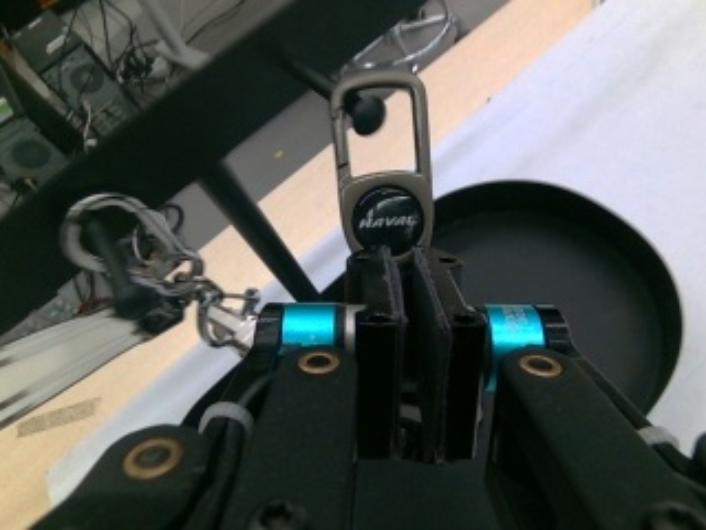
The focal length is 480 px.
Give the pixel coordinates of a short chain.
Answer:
[144, 259]

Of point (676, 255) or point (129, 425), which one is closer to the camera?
point (676, 255)

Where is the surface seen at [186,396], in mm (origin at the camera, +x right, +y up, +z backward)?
(-104, -82, -299)

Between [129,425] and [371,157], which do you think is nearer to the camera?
[129,425]

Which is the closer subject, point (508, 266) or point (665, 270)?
point (665, 270)

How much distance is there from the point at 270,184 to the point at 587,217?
1105mm

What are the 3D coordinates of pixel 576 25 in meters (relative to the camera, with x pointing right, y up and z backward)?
(0.171, 0.183, -0.363)

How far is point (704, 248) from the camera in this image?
256 mm

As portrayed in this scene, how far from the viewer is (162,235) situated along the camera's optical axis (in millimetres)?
130

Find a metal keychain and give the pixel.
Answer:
(384, 166)

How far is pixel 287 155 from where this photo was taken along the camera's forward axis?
133.7cm

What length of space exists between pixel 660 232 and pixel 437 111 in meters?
0.185

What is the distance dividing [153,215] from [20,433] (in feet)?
1.020

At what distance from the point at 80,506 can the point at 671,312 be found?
25.0 cm

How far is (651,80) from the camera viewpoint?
0.320 metres

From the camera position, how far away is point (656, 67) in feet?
1.064

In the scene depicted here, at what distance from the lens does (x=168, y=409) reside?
29.7cm

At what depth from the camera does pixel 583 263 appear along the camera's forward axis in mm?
268

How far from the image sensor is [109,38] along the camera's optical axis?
5.942 ft
